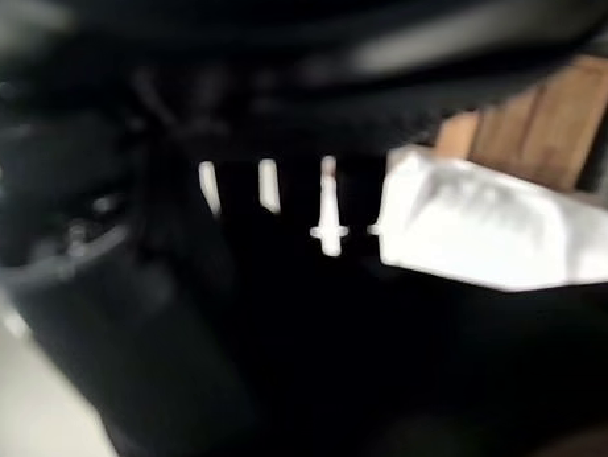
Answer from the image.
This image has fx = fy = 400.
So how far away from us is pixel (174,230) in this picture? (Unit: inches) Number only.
2.8
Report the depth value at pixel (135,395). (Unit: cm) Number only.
8.6
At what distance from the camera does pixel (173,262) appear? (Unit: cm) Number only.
7.3
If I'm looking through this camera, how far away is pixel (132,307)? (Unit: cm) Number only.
7.1
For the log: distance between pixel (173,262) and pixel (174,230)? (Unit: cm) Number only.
0.6
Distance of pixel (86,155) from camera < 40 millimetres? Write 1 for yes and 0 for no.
0
